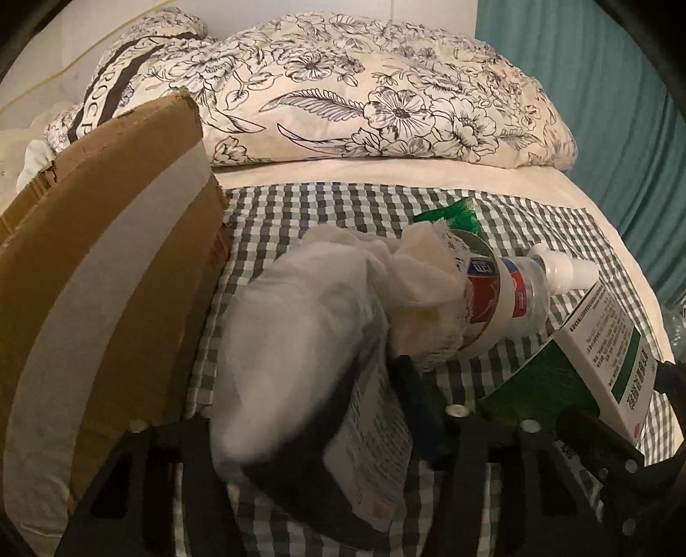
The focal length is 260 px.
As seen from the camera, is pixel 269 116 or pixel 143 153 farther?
pixel 269 116

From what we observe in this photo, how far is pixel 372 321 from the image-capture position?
9.2 cm

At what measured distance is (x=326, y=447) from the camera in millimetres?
65

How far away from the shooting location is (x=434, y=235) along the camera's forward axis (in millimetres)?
127

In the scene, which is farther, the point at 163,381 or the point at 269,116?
the point at 269,116

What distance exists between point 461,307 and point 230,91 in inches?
14.60

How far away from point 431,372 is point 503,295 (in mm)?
71

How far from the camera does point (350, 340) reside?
8.1 centimetres

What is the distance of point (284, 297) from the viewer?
7.8 cm

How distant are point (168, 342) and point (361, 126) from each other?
326mm

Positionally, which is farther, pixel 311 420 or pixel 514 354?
pixel 514 354

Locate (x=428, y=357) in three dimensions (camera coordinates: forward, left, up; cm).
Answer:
(11.5, -4.5, -2.9)

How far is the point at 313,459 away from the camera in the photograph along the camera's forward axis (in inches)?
2.37

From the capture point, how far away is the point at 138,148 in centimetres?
8.5

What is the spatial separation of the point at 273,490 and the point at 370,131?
36.8cm

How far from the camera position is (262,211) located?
0.883ft

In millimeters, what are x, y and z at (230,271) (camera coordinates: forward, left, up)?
(219, 89, 19)

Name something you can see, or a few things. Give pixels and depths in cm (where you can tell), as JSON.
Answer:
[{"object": "cardboard box", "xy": [106, 274], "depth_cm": 7.6}, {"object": "clear plastic bottle", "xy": [520, 291]}]
